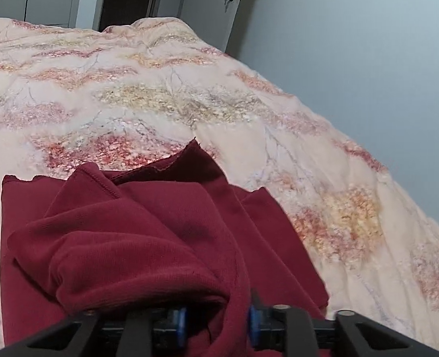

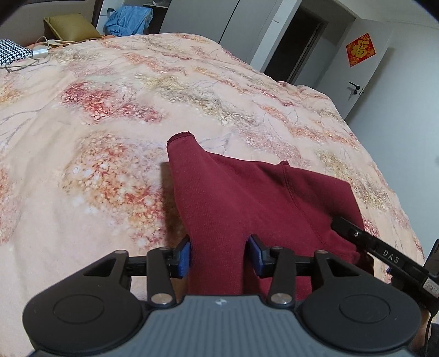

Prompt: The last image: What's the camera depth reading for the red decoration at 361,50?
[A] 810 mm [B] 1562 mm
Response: B

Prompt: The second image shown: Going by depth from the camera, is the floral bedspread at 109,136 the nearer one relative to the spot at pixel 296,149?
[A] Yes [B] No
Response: A

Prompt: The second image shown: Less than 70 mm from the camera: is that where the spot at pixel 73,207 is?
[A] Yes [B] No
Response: B

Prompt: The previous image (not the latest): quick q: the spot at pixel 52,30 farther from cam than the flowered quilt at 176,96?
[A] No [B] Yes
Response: B

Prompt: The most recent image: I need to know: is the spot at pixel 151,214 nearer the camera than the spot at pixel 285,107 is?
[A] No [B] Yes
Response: B

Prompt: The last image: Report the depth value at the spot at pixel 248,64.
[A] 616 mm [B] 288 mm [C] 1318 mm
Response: C

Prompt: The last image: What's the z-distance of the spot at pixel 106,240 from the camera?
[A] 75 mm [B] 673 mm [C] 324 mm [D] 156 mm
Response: D

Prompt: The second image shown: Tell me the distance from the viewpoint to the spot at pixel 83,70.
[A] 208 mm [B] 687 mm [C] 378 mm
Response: C

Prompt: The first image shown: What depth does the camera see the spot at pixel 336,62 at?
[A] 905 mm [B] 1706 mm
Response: B

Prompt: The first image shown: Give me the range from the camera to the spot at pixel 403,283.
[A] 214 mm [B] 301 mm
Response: B

